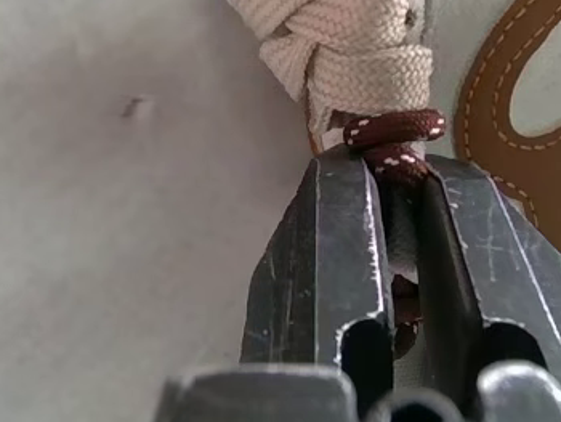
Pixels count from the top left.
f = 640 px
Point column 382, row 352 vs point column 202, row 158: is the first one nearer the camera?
yes
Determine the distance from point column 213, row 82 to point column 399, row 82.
about 4.5 cm
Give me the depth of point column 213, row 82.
about 12.0 cm
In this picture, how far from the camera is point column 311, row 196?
about 7.8 cm
